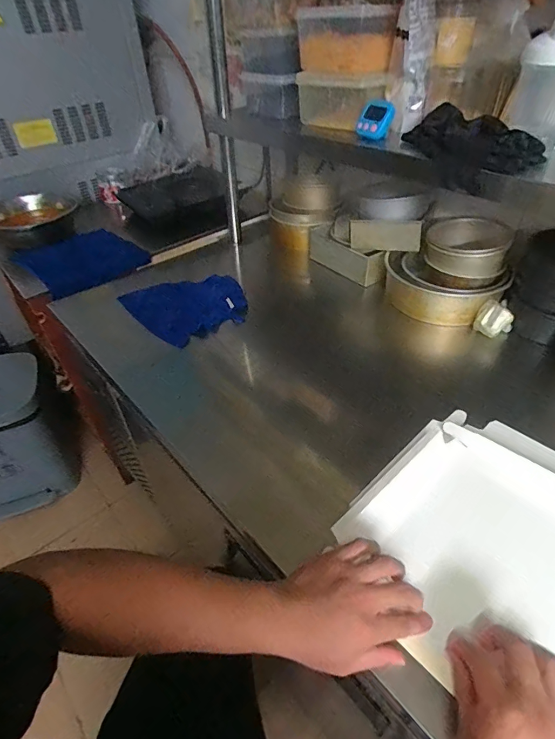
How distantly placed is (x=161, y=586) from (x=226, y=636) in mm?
82

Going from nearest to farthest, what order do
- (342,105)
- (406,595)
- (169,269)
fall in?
(406,595), (342,105), (169,269)

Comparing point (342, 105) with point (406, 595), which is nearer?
point (406, 595)

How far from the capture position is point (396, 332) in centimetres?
98.6

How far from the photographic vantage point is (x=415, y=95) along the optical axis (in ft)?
2.36

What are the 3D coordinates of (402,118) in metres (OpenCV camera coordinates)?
(0.226, -0.454, 0.740)

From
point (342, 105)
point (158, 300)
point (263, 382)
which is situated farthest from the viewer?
point (263, 382)

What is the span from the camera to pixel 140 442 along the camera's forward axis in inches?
55.85

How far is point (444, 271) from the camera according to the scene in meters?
0.84

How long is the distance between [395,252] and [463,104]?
11.44 inches

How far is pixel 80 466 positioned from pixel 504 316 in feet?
4.39

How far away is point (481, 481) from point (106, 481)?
1.25 metres

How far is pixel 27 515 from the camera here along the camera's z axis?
1.40m

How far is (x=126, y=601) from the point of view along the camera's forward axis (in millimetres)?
401

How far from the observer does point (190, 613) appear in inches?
16.23

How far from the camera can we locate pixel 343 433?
1329 mm

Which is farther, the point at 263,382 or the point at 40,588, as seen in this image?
the point at 263,382

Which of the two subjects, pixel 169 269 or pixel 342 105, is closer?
pixel 342 105

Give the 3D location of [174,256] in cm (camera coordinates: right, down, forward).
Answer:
(-28.3, -31.1, 112.4)

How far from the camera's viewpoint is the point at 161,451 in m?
1.45

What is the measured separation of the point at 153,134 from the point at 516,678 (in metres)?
1.57

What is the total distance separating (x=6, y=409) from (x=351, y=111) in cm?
113.3

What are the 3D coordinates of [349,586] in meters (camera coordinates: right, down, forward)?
(0.070, 0.211, 0.399)
